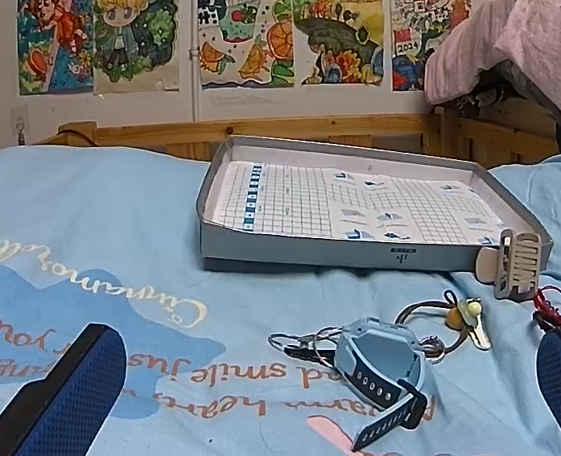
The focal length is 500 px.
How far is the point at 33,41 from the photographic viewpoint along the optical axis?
1.239 m

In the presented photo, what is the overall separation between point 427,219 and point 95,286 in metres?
0.356

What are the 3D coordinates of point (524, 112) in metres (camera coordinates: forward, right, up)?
(0.975, 0.533, 0.249)

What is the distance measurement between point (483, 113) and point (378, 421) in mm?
1097

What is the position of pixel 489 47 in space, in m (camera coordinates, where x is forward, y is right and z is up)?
(0.889, 0.418, 0.362)

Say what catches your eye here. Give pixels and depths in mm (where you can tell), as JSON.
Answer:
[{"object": "grey shallow tray", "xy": [340, 256], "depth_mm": 442}, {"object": "green-yellow charm", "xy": [457, 321], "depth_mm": 369}, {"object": "light-blue watch", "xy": [381, 365]}, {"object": "wooden headboard", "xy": [260, 132]}]

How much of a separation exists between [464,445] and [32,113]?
1425mm

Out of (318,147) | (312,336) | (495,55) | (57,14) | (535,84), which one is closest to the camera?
(312,336)

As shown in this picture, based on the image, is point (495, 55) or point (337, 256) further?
point (495, 55)

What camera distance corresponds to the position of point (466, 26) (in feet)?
3.563

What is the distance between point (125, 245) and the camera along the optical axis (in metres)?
0.449

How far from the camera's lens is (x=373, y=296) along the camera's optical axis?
42.5 cm

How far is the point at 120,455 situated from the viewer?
21.6cm

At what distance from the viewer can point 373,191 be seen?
604 mm

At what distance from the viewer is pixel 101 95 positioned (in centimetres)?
130.3

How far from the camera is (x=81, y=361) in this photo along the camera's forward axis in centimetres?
9.3

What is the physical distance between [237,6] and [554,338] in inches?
52.21

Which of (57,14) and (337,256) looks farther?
(57,14)
